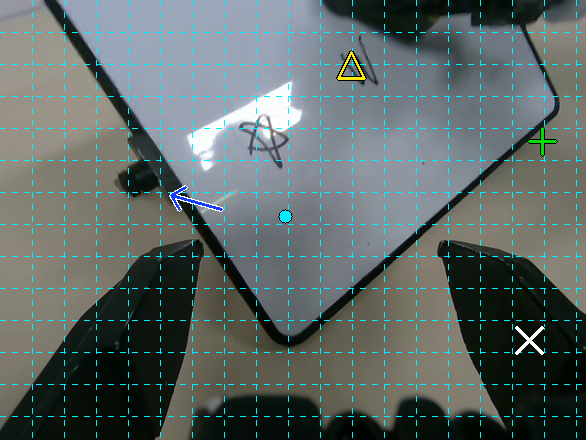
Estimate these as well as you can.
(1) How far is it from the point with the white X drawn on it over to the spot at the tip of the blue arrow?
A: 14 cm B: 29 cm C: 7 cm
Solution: A
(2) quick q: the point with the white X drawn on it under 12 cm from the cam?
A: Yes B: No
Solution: A
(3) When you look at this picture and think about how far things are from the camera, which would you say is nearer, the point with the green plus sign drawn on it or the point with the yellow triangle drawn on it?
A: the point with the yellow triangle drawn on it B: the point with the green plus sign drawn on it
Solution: A
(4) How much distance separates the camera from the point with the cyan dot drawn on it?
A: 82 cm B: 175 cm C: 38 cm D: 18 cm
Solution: D
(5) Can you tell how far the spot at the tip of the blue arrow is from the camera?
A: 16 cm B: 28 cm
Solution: A
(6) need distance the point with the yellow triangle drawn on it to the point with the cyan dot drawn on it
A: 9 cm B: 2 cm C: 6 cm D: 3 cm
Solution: A
